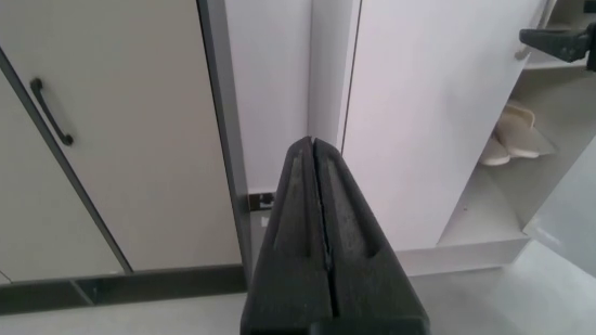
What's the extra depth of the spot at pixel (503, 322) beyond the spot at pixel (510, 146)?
approximately 4.9 inches

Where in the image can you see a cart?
not in frame

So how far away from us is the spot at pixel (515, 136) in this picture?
approximately 29.3 inches

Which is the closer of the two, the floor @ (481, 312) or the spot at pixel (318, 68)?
the spot at pixel (318, 68)

